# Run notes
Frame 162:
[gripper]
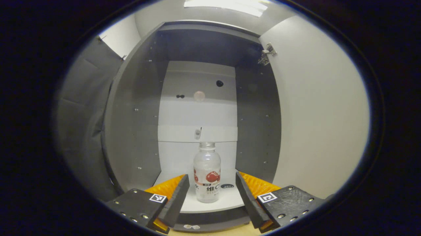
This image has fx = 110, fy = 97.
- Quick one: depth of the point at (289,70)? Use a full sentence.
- Relative to the camera, the point at (289,70) sits at a depth of 179 mm.
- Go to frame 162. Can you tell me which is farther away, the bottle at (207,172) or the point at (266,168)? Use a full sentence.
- Between the point at (266,168) and the bottle at (207,172), the one that lies farther from the camera is the point at (266,168).
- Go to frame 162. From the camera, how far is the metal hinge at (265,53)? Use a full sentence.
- Looking through the camera, the metal hinge at (265,53) is about 243 mm away.
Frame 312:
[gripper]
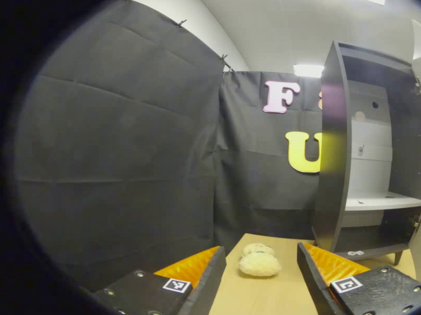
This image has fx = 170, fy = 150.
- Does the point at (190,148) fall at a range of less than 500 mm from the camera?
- Yes
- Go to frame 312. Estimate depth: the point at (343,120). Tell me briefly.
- The depth of the point at (343,120) is 105 mm.
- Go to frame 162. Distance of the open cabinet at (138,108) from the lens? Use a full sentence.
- The z-distance from the camera to the open cabinet at (138,108) is 220 mm.
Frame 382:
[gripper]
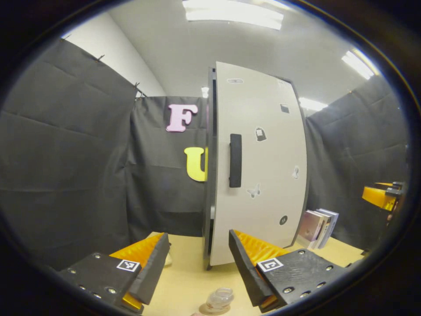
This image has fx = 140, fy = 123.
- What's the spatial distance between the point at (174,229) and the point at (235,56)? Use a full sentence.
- The Euclidean distance from the point at (174,229) to the point at (235,56) measures 963 mm.
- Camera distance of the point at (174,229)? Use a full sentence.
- Seen from the camera, the point at (174,229) lies at a depth of 301 mm.
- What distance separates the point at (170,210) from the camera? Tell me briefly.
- The point at (170,210) sits 306 mm from the camera.
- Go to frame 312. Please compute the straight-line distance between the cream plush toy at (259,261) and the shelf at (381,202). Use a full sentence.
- The Euclidean distance from the cream plush toy at (259,261) to the shelf at (381,202) measures 139 mm.
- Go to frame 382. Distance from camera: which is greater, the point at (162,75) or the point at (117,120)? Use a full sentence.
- Comparing how far the point at (162,75) and the point at (117,120) are from the camera, the farther is the point at (162,75).
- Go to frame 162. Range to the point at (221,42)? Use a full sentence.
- The point at (221,42) has a depth from the camera of 292 mm.
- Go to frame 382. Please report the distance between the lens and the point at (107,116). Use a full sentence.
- The distance from the camera to the point at (107,116) comes out to 256 mm.
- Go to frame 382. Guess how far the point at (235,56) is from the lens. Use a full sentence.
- The point at (235,56) has a depth from the camera of 610 mm.
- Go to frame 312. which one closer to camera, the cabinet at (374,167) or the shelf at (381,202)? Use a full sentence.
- Out of the cabinet at (374,167) and the shelf at (381,202), closest to the camera is the shelf.
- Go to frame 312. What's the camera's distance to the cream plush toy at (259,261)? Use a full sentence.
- The camera sees the cream plush toy at (259,261) at a depth of 131 mm.
